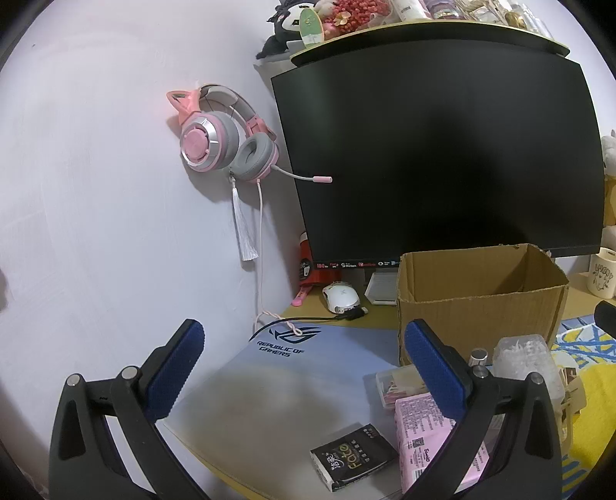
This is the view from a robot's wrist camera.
Looking from the camera, should the label 'the dark monitor is on the right of the white mouse' be rejected? -> No.
If you crop this photo a little at a time from the top edge, which of the white mouse or the dark monitor gets cut off first? -> The dark monitor.
If a laser pointer held at the dark monitor put its dot on the white mouse, in which direction across the image was it shining, left or right? -> Left.
Scanning the photo from top to bottom, do you reach the dark monitor before the white mouse? -> Yes.
Compared with the dark monitor, does the white mouse need the focus ring turned more toward infinity? -> Yes.
